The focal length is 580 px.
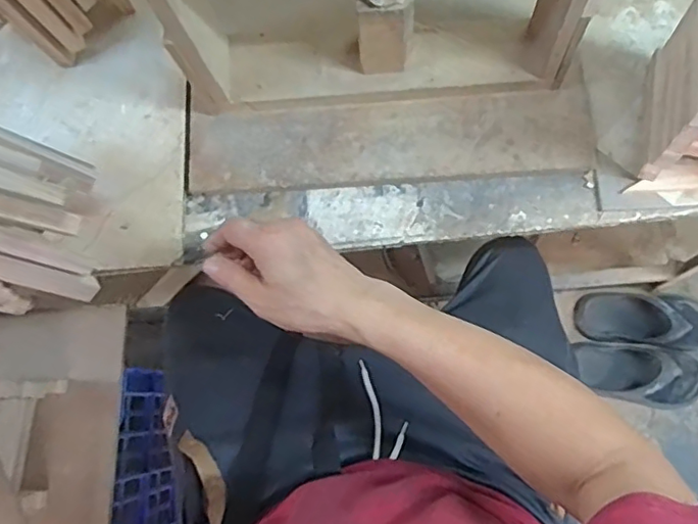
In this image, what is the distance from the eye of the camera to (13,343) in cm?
82.2

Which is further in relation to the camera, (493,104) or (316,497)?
(493,104)

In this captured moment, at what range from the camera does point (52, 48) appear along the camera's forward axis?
2.238 ft

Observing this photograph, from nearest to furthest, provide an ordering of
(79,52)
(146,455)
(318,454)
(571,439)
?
(571,439) < (318,454) < (79,52) < (146,455)

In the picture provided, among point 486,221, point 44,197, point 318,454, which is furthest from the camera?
point 486,221

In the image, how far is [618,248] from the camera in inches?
48.39

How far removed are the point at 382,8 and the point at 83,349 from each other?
2.013ft

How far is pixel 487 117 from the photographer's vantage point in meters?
0.647

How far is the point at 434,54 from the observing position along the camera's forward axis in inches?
24.91

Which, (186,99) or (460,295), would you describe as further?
(460,295)

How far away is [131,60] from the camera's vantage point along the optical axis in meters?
0.707

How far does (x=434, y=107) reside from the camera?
0.655 m

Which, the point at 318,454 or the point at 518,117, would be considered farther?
the point at 518,117

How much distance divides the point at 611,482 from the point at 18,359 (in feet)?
2.472

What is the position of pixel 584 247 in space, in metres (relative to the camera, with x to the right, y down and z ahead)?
(0.525, -0.033, 1.249)

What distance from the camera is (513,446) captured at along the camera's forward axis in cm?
40.9

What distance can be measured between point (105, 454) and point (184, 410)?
0.185m

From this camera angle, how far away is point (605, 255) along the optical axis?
1240mm

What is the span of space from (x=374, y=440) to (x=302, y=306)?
0.241 m

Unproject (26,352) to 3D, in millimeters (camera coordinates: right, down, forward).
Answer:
(-426, 118, 828)

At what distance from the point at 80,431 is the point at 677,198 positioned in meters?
0.791

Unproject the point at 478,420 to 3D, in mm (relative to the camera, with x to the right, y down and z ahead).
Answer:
(94, 113, 419)

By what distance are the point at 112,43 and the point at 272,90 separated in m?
0.221
